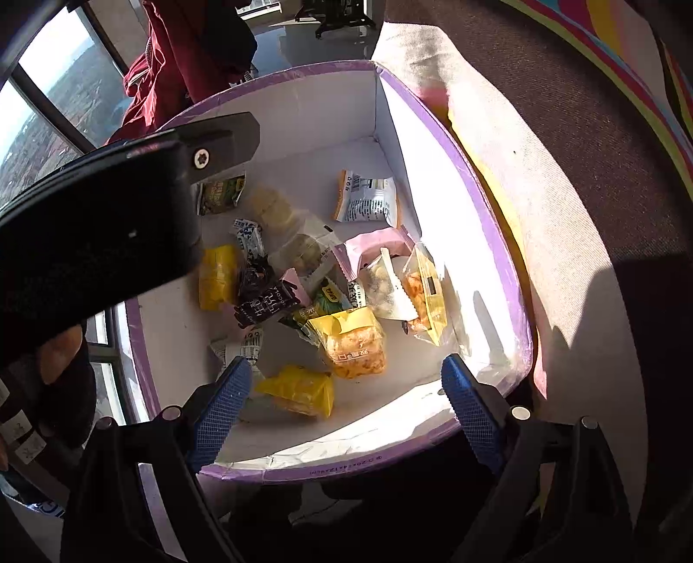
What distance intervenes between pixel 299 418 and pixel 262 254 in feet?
0.527

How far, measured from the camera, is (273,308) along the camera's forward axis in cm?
23.3

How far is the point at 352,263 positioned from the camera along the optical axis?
23.4cm

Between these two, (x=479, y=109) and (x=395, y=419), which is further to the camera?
(x=395, y=419)

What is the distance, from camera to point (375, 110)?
0.848 ft

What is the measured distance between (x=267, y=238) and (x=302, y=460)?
0.211 metres

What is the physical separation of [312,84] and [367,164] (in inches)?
4.60

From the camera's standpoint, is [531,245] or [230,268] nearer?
[531,245]

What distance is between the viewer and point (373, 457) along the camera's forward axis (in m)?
0.122

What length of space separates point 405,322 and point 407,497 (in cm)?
14.7

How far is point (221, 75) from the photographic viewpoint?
1.134ft

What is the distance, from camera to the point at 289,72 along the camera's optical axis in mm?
198

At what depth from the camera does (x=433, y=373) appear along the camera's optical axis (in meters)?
0.230

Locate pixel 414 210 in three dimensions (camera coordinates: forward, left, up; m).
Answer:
(0.267, -0.070, 0.082)

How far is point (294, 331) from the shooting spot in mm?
246

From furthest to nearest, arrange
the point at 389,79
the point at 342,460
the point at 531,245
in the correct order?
1. the point at 389,79
2. the point at 342,460
3. the point at 531,245

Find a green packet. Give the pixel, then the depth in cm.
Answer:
(221, 195), 27.6 cm

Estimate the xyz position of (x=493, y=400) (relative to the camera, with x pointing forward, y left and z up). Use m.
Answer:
(0.075, -0.049, -0.038)
